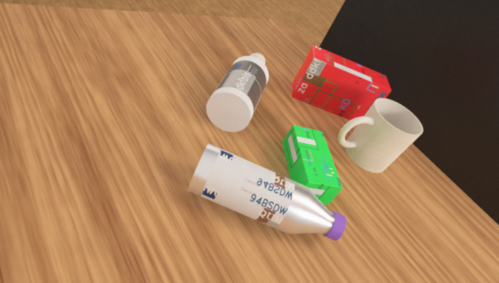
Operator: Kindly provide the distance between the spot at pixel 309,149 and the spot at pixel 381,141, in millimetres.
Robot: Around 119 mm.
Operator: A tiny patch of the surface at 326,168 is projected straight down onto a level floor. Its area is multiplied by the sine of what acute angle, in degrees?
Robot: Around 90°.
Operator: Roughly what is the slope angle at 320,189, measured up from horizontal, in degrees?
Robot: Around 90°.
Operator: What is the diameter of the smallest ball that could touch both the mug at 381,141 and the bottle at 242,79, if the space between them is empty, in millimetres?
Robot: Around 127 mm.
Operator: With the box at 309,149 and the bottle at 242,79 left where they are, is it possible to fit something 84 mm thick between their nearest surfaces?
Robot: Nope.
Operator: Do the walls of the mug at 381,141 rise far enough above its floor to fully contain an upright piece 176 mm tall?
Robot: Nope.
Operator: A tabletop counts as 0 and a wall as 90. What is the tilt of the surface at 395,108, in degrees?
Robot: Around 88°.
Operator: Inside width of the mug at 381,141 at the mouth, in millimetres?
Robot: Around 77 mm.
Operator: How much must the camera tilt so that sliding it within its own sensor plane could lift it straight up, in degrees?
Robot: Around 40°.
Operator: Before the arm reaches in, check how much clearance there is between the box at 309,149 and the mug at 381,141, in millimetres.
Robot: Around 26 mm.
